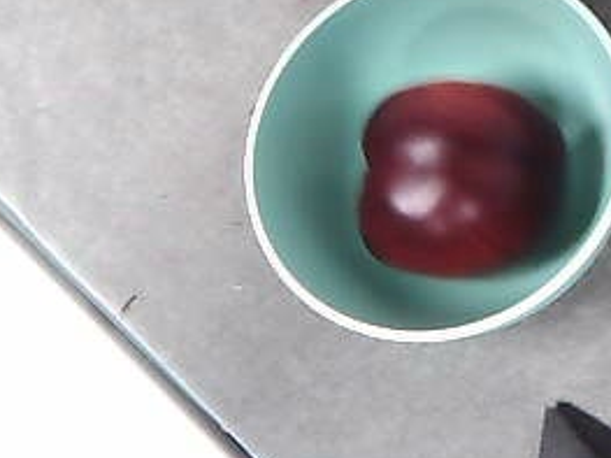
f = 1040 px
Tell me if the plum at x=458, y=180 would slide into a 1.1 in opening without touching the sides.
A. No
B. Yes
A
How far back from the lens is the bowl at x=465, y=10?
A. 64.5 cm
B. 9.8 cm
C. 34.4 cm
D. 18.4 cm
C
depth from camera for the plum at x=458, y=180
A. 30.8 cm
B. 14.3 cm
A
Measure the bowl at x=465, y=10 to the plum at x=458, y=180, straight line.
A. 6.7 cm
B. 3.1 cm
A
